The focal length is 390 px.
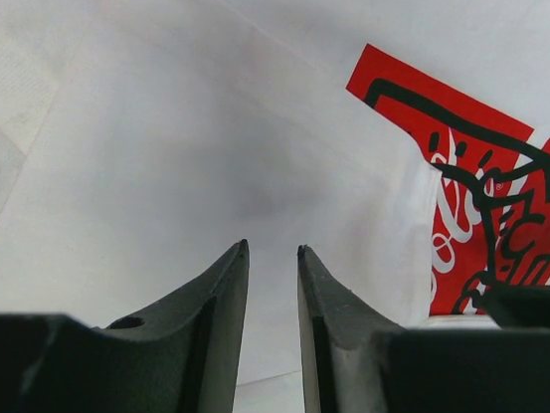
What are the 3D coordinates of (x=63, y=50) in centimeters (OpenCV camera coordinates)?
(-7.1, -5.2, 13.1)

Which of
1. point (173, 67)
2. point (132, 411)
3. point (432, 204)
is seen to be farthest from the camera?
point (432, 204)

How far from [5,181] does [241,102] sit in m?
0.093

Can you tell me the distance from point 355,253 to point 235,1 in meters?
0.144

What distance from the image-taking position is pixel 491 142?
21.8cm

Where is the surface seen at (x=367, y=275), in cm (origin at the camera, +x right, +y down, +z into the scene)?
(5.7, 4.2, 23.6)

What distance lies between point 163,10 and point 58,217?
0.089 metres

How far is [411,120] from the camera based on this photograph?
193 millimetres

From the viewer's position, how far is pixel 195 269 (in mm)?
191

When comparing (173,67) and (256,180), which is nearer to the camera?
(173,67)

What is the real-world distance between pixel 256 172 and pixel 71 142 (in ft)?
0.245

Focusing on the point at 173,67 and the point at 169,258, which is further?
the point at 169,258

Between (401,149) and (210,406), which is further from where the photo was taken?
(401,149)

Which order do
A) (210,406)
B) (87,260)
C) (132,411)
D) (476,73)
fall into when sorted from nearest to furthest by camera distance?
1. (132,411)
2. (210,406)
3. (87,260)
4. (476,73)

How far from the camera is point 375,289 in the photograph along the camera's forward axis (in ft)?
0.804

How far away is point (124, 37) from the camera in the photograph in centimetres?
13.6

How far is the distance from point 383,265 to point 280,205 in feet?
0.284

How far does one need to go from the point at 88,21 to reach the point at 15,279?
10.7cm

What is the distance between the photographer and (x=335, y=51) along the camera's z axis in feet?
0.536

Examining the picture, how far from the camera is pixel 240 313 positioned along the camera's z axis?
5.18 inches

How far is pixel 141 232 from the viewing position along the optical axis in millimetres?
172

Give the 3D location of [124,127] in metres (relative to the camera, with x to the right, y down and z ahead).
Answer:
(-0.057, -0.030, 0.150)

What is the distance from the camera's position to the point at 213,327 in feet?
0.282
